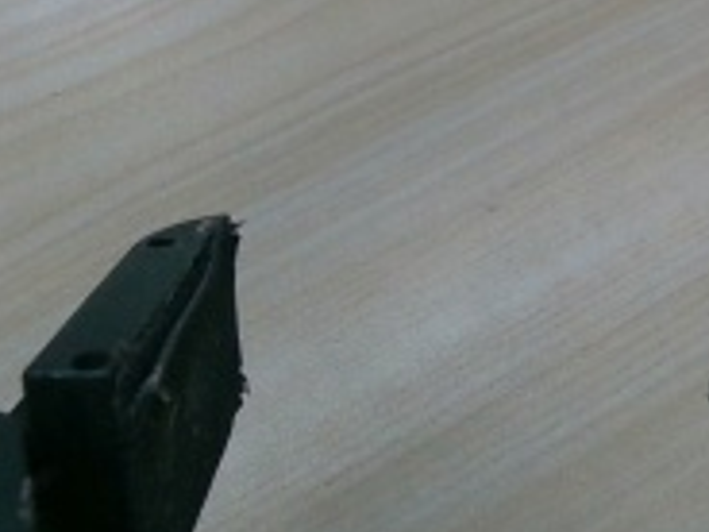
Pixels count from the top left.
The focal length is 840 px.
If you stretched a string from pixel (x=283, y=171) straight to pixel (x=622, y=179), how long would it be?
a: 5 inches
b: 3 inches
=> b
Work out how far pixel (x=109, y=368) is from the camera's viewpoint.
a: 3 inches
b: 4 inches
=> a
Is pixel (x=645, y=318) out past 10 inches from the camera?
a: Yes
b: No
=> b
In this picture, how far from the camera is pixel (x=425, y=283)?
a: 12 inches
b: 6 inches
=> b
How far is pixel (x=229, y=98) from me, looking through this camera?
a: 12 inches
b: 7 inches
=> b
